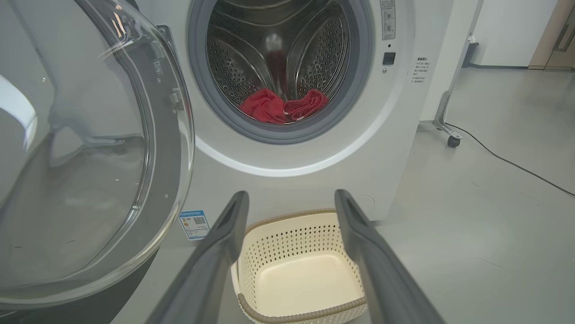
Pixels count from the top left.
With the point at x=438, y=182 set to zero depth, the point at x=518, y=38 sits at 1.43 m.
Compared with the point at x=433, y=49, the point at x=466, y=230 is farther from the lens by 0.24 m.
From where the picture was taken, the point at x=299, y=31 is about 0.58 m away.
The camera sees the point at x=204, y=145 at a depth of 0.43 m.
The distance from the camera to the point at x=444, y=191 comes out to 0.75 m.
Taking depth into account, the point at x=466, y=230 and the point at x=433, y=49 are 0.51 m apart.
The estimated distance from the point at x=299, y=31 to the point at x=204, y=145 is 0.40 m.
